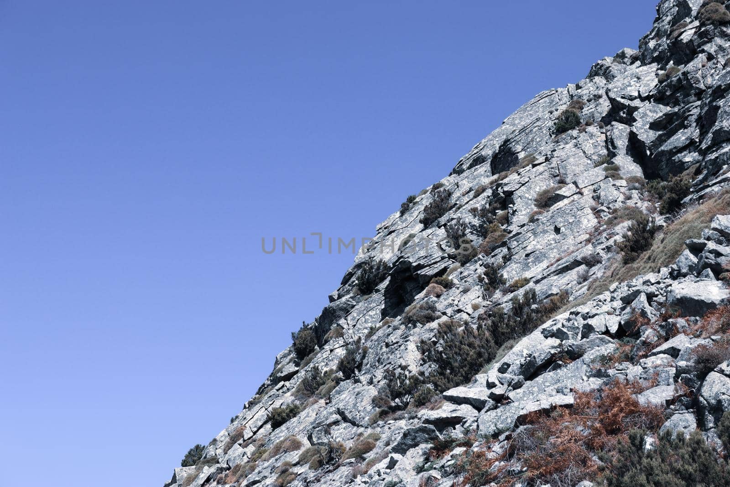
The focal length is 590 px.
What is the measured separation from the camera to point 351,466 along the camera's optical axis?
19031mm

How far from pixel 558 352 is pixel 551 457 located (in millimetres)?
4094

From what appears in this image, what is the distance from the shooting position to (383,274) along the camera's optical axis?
36.5 m

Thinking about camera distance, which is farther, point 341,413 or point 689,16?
point 689,16

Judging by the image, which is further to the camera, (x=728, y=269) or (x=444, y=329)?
(x=444, y=329)

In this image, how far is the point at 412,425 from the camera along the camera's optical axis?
1752cm

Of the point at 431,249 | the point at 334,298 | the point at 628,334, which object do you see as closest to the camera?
the point at 628,334

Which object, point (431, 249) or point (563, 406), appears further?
point (431, 249)

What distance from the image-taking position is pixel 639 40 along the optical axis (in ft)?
136

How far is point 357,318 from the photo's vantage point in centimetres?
3491

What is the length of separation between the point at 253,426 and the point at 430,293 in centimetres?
1295

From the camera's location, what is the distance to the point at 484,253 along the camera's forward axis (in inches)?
1200

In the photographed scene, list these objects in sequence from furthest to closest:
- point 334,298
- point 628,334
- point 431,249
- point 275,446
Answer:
point 334,298 → point 431,249 → point 275,446 → point 628,334

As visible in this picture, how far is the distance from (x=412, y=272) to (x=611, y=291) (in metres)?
16.5

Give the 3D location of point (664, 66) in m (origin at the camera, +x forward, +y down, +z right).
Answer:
(35.62, -10.72, 18.21)

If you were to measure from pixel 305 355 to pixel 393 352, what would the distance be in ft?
42.4

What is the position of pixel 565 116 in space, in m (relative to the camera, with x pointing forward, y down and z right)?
(37.09, -8.02, 12.70)

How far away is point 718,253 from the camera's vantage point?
13.4 meters

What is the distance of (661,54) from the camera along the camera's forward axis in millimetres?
36688

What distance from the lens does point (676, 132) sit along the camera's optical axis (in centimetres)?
2925

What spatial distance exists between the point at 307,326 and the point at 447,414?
27595mm

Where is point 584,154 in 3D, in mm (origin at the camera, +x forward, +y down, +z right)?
(32906, -5014, 12293)

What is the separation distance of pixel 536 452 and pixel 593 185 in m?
22.0
